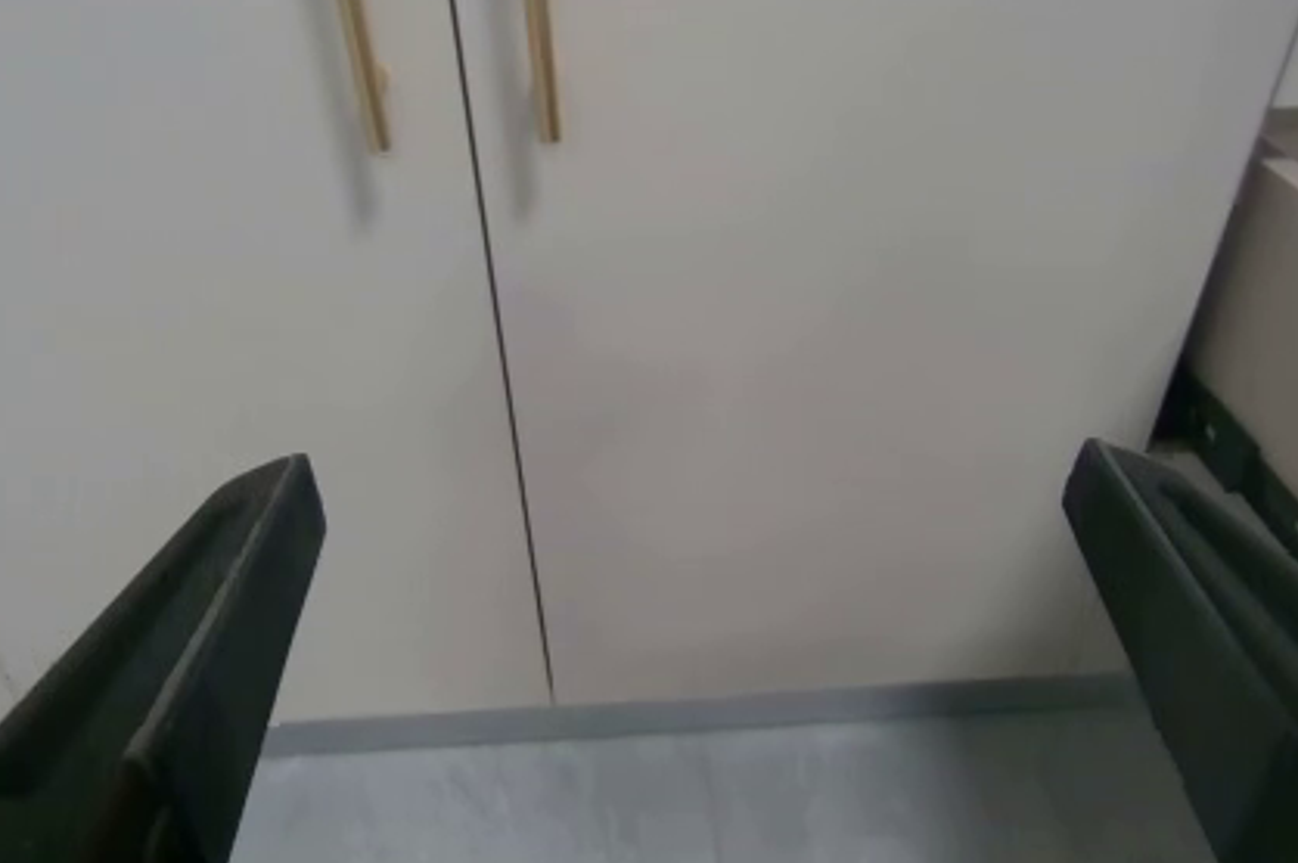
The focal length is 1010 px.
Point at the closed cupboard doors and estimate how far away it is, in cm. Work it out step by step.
Position in the image: (877, 330)
Edges: (504, 329), (1184, 329)
Size in the image = 1184 − 504 = 680 px
Actual size ≈ 40.4 cm
Distance = focal length × actual size ÷ size in the image = 1010 × 40.4 ÷ 680 = 60.0 cm
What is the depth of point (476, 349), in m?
0.576
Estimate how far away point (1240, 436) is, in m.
0.590
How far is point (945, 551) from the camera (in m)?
0.711
